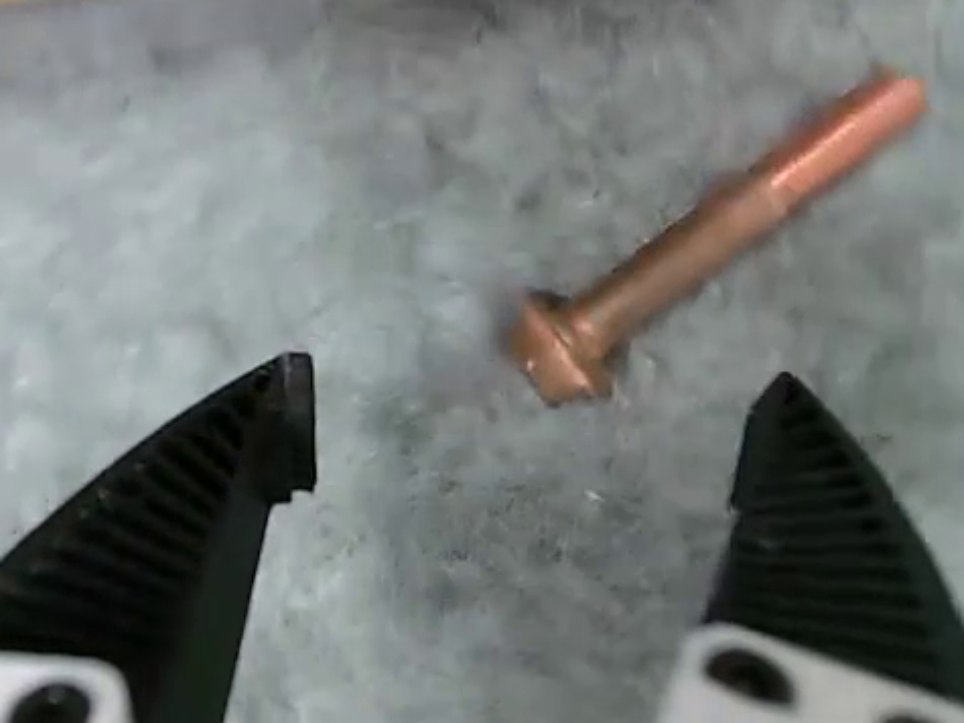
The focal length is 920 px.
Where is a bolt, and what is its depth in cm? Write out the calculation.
Position in the image: (701, 242)
Edge pixels: (523, 371), (915, 121)
Span in the image = sqrt((915 - 523)^2 + (371 - 121)^2) = 465 px
Real span ≈ 7.1 cm
Depth = focal length * real span / span in the image = 920 * 7.1 / 465 = 14.0 cm
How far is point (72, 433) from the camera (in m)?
0.148
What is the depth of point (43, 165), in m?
0.141
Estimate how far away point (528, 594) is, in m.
0.156
